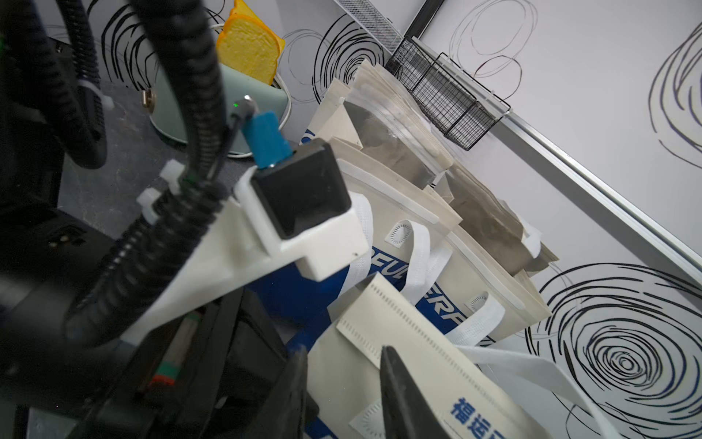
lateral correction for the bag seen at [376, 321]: right
